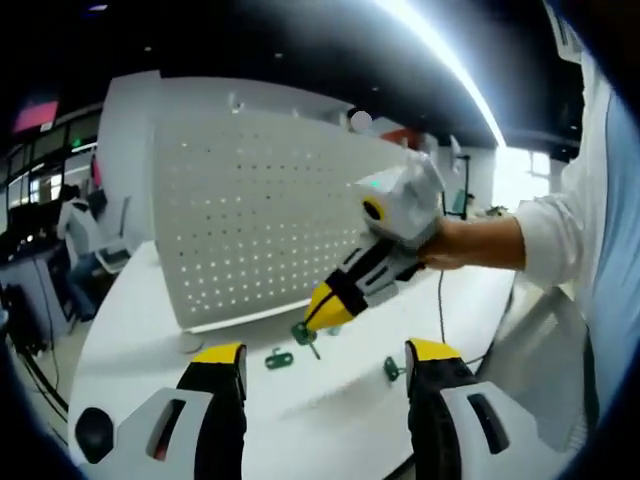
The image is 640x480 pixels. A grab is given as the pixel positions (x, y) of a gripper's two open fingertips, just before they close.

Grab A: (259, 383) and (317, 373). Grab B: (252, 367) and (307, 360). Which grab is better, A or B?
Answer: B

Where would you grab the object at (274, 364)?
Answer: [[279, 350], [279, 377]]

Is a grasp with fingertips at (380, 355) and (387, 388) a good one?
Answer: No

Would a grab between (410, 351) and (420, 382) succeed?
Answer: No

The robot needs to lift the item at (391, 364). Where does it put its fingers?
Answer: [[381, 376], [399, 365]]

